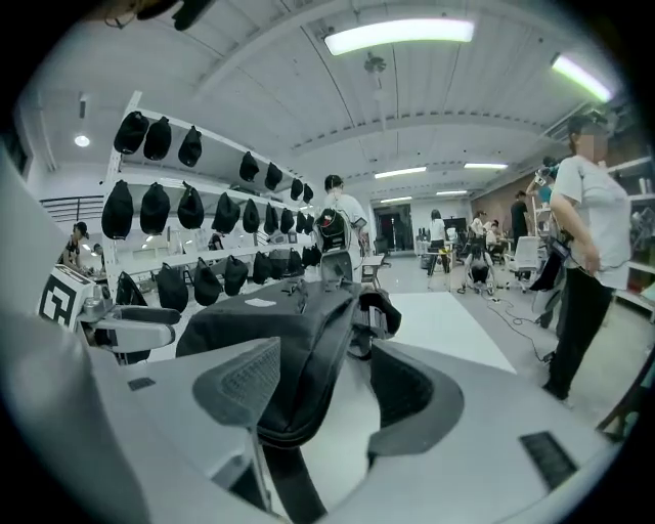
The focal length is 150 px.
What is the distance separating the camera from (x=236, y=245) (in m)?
4.173

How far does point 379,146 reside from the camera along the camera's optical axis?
8.603 ft

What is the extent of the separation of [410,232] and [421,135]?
3.200 m

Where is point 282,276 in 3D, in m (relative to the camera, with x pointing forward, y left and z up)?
(1.393, 0.394, -0.128)

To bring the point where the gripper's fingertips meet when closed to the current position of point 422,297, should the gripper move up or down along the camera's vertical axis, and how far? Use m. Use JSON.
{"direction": "down", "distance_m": 0.062}

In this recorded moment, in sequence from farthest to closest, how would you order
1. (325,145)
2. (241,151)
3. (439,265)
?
(439,265) > (325,145) > (241,151)

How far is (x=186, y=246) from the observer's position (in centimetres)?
445.9

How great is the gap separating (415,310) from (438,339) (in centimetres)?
13.8

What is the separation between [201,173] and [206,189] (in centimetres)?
71.4

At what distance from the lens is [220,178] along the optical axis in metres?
1.323

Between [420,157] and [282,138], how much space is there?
3107mm

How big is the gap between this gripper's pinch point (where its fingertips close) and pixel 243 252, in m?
1.122

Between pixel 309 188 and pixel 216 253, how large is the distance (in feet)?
4.759

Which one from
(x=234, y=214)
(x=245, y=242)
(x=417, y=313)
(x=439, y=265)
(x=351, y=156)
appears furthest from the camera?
(x=245, y=242)

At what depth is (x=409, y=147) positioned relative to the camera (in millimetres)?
2588

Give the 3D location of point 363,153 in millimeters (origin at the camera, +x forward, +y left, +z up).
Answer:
(2857, -823, 2373)

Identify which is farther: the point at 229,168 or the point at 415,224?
the point at 415,224

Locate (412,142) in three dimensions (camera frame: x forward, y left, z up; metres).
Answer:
(2.388, -1.758, 2.424)

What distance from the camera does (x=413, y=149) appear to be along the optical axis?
264.6cm

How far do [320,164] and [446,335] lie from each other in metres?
3.882

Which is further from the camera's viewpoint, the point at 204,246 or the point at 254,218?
the point at 204,246

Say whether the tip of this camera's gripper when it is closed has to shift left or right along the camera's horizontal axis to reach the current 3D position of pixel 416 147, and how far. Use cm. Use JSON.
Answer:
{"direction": "right", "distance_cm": 193.4}

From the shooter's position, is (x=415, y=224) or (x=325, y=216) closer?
(x=325, y=216)

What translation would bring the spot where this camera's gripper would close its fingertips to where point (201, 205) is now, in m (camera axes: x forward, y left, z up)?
(0.585, 0.686, 0.376)

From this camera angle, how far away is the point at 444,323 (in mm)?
293

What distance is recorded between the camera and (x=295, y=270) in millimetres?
1578

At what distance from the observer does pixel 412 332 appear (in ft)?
0.973
